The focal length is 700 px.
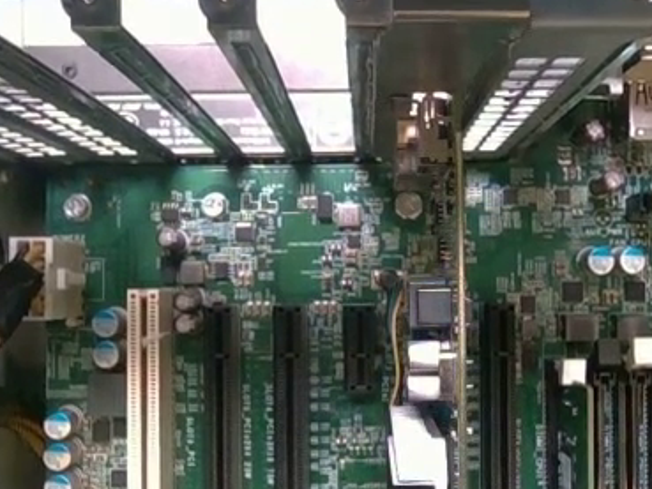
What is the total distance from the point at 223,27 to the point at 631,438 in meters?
0.168

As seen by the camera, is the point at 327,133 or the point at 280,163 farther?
the point at 280,163

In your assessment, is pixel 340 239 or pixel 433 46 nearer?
pixel 433 46

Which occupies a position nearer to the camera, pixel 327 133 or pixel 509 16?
pixel 509 16

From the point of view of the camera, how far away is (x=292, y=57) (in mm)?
126

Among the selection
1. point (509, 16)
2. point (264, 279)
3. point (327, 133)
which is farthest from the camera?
point (264, 279)

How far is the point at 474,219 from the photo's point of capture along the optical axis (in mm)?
210

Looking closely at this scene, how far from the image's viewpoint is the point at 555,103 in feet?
0.483

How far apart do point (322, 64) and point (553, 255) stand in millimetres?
110

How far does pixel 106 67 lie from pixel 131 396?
10.5cm

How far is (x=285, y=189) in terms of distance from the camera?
0.214 metres

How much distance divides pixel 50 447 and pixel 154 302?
0.054 m

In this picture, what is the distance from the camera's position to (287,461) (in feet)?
0.684

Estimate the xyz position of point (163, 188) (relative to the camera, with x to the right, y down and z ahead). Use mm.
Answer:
(-49, -17, 216)

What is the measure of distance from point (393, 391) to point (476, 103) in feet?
0.312

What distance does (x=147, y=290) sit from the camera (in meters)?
0.201

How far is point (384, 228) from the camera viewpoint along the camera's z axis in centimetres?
21.2

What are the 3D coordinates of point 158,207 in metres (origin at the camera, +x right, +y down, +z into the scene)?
(-0.051, -0.011, 0.216)

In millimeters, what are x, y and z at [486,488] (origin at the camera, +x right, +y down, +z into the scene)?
(48, 73, 202)

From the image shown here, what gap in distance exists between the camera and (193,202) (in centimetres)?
21.5

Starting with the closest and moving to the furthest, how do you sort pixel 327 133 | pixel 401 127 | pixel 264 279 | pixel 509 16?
1. pixel 509 16
2. pixel 401 127
3. pixel 327 133
4. pixel 264 279

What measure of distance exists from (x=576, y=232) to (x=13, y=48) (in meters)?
0.159

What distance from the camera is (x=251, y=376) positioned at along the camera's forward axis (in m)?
0.211
